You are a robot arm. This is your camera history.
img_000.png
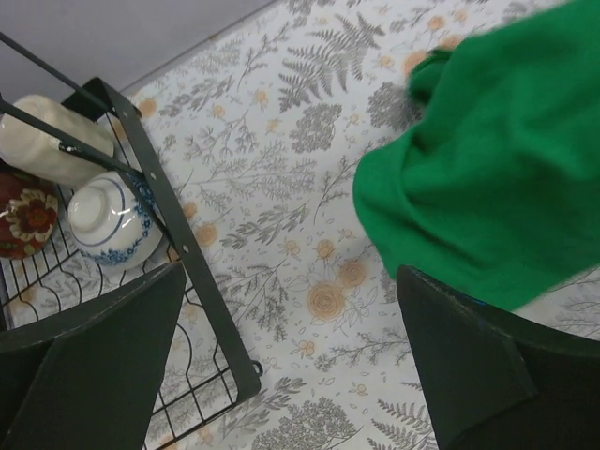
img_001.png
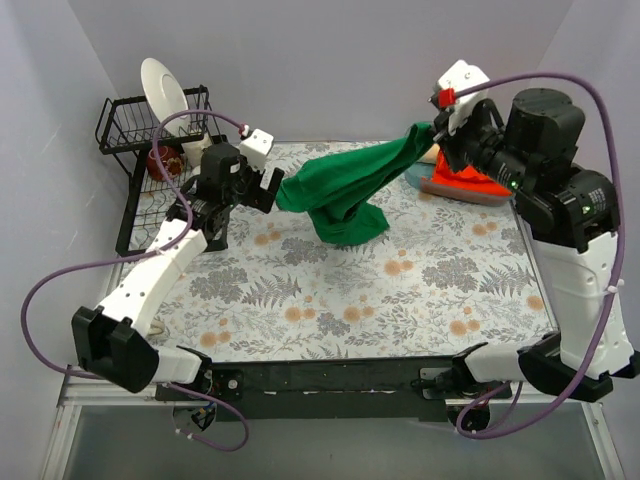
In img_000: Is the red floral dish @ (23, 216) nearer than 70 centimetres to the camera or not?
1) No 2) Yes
2)
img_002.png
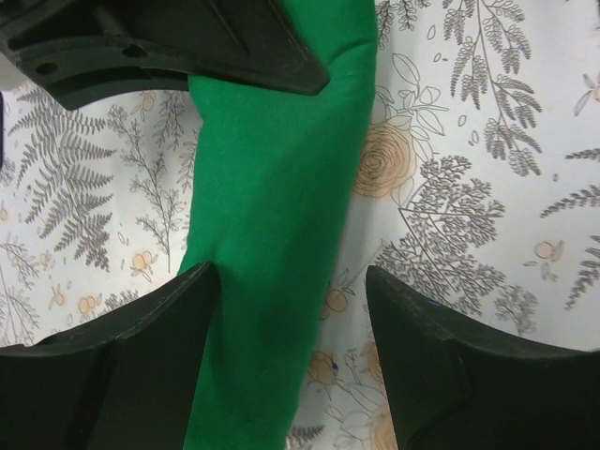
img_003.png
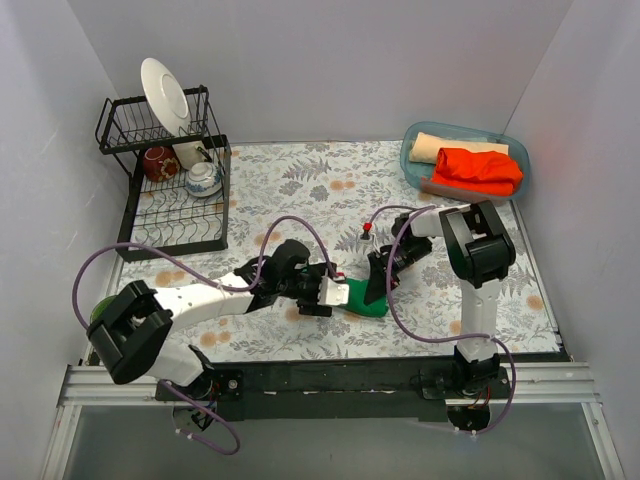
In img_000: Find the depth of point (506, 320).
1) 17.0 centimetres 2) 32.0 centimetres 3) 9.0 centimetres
3)
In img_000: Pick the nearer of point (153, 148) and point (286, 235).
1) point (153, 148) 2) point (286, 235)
2)
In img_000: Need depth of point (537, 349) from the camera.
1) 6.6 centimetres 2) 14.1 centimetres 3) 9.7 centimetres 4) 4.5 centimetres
1)
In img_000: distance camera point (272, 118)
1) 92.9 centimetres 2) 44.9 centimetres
2)
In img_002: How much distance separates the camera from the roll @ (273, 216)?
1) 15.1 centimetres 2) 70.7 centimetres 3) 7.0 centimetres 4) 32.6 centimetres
1)
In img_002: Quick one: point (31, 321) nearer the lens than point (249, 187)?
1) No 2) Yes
1)
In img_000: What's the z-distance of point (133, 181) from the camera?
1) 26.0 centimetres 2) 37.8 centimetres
2)
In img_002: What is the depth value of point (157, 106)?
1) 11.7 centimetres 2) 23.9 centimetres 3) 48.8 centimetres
2)
